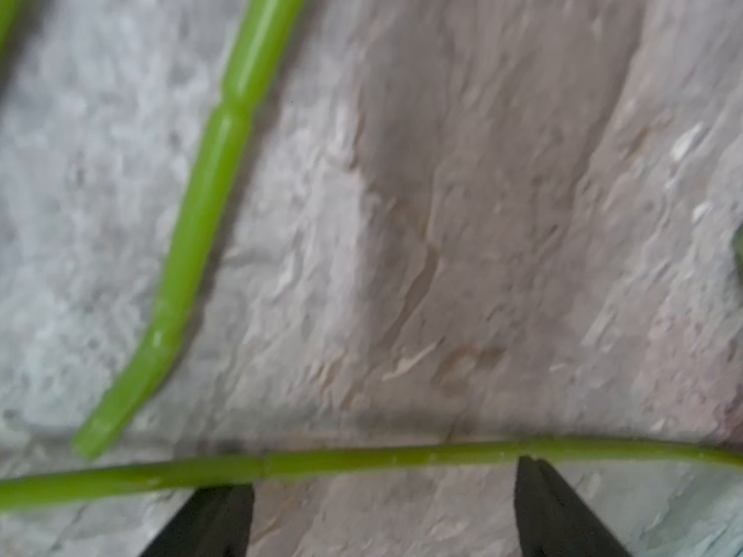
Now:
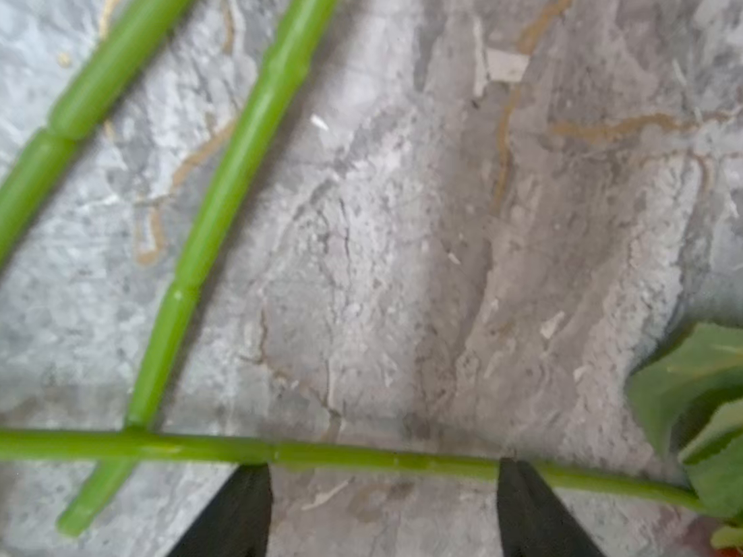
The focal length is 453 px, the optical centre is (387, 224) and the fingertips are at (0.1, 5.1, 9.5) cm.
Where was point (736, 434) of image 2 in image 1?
out of view
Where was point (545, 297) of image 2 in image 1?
[686, 99]
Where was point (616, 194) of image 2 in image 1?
out of view
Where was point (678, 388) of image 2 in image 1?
out of view
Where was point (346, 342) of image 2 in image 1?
[458, 148]
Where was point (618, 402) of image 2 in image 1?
[728, 253]
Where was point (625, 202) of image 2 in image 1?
out of view
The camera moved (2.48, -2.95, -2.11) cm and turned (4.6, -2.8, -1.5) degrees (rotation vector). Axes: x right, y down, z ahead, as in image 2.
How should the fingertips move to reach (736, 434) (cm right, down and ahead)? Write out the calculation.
Same point in image 1: out of view, so can't triangulate
Estimated depth ≈ 13.0 cm
Right of the camera ≈ 10.1 cm
Down from the camera ≈ 5.6 cm
Offset = (right, down, depth) - fingertips = (10.1, 5.6, 13.0) - (0.1, 5.1, 9.5) = (10.0, 0.5, 3.5) cm
Between the fingers? no
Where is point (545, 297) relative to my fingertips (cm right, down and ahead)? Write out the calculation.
Same point in image 1: (686, 99)
Lens distortion: small
Corrected for the turn = (686, 99) rotated by (-4.6, 2.8, 1.5) degrees = (716, 142)
Disparity in x = 716 - 545 = 171 px
Pixels from centre = 716 - 387 = 329 px
Depth = (focal length × move right - pixels from centre × move ahead) / disparity = (453 × 2.48 - 329 × (-2.11)) / 171 = (1123.44 - (-694.19)) / 171 = 1817.63 / 171 = 10.6 cm
Right of the camera = (x - centre x) × depth / focal length = (545 - 387) × 10.6 / 453 = 3.7 cm
Down from the camera = (y - centre y) × depth / focal length = (297 - 224) × 10.6 / 453 = 1.7 cm
Offset = (right, down, depth) - fingertips = (3.7, 1.7, 10.6) - (0.1, 5.1, 9.5) = (3.6, -3.4, 1.1) cm
Between the fingers? no
